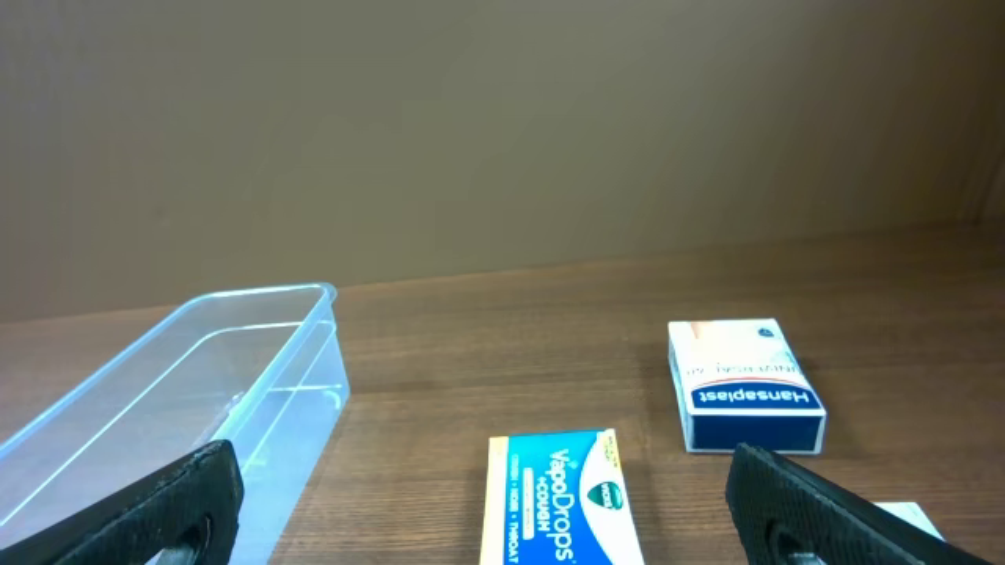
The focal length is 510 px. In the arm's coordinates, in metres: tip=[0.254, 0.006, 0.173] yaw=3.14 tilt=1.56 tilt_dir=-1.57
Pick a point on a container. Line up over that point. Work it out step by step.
Container: at (231, 375)
Going straight down, the gripper lands: below the image
Offset right in the image ~ -0.256 m
Offset up in the image ~ 0.291 m
Image right, in the arm's axes = (cos(yaw), sin(yaw)) = (cos(3.14), sin(3.14)) = (-1.000, 0.002)
Image up, in the arm's axes = (-sin(yaw), cos(yaw)) = (-0.002, -1.000)
Move = offset right * image right + offset up * image up = -0.256 * (-1.000, 0.002) + 0.291 * (-0.002, -1.000) = (0.255, -0.292) m
Target = tip + move = (0.254, 0.006) + (0.255, -0.292) = (0.509, -0.286) m
Distance to move = sqrt(0.255**2 + (-0.292)**2) = 0.388 m
Already lined up (within 0.02 m)? 0.388 >= 0.02, so no
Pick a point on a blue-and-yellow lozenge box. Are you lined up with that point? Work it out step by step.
Blue-and-yellow lozenge box: at (556, 495)
Going straight down, the gripper lands: below the image
Offset right in the image ~ 0.012 m
Offset up in the image ~ 0.131 m
Image right, in the arm's axes = (cos(yaw), sin(yaw)) = (cos(3.14), sin(3.14)) = (-1.000, 0.002)
Image up, in the arm's axes = (-sin(yaw), cos(yaw)) = (-0.002, -1.000)
Move = offset right * image right + offset up * image up = 0.012 * (-1.000, 0.002) + 0.131 * (-0.002, -1.000) = (-0.012, -0.131) m
Target = tip + move = (0.254, 0.006) + (-0.012, -0.131) = (0.242, -0.125) m
Distance to move = sqrt((-0.012)**2 + (-0.131)**2) = 0.132 m
Lined up (within 0.02 m)? 0.132 >= 0.02, so no
